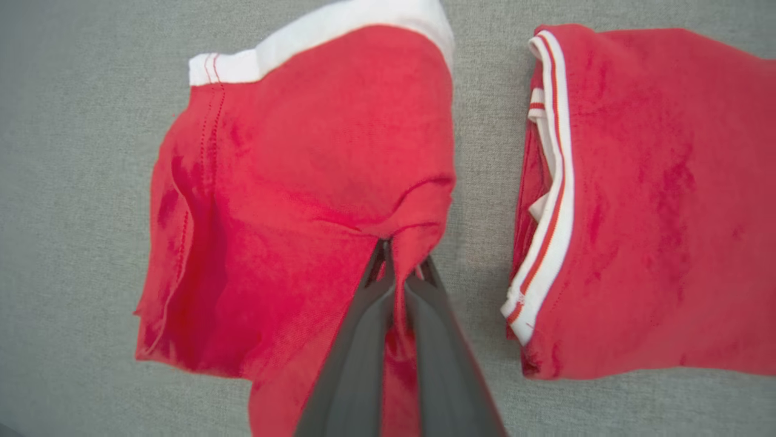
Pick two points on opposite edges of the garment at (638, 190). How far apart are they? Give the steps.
Physical size: about 19.0 cm
Edge pixels: (638, 30), (638, 368)
Size in pixels = 368 - 30 = 338 px
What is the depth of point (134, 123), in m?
0.231
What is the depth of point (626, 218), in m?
0.156
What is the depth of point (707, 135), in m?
0.152
